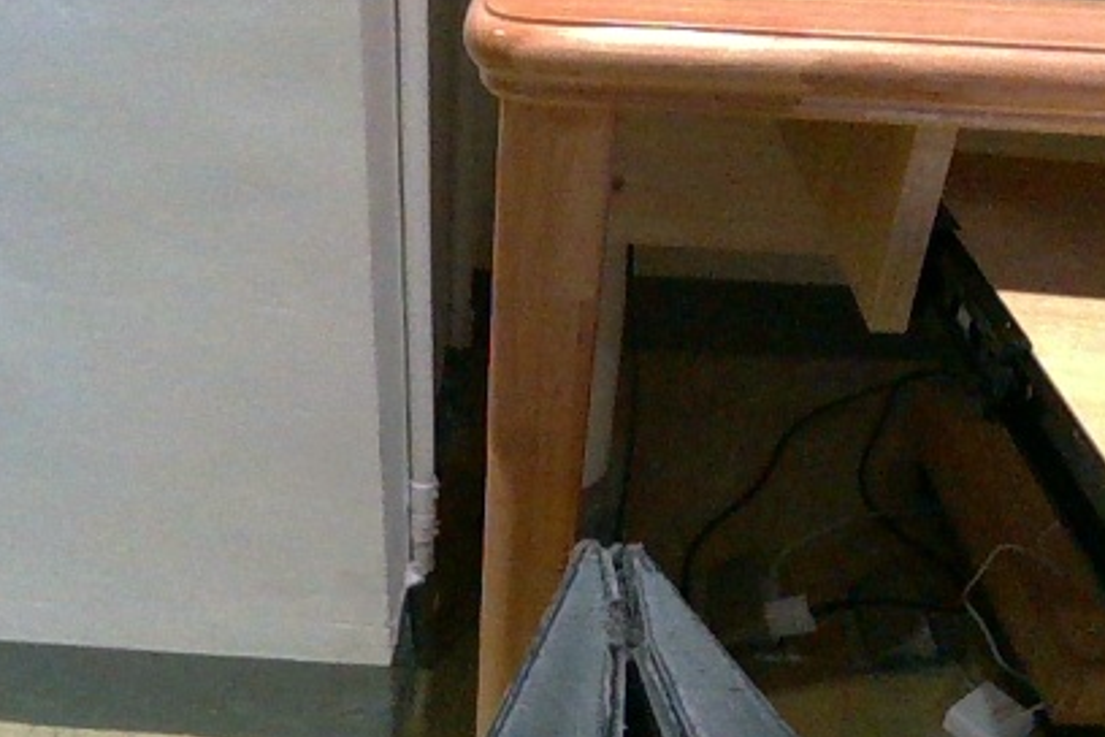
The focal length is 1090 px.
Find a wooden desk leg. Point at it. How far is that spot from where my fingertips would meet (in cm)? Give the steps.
Where the fingertips would meet: pixel (602, 584), depth ≈ 10.2 cm
Wooden desk leg: pixel (553, 150), depth ≈ 34.8 cm
Ahead = object depth − fingertip depth = 34.8 − 10.2 = 24.6 cm
Right of the fingertips ≈ 0.6 cm
Down from the fingertips ≈ -8.8 cm
Total distance = √(ahead² + right² + down²) = √(24.6² + 0.6² + (-8.8)²) = 26.1 cm
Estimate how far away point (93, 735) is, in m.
0.976
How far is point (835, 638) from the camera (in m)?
1.093
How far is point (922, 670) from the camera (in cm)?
106.1
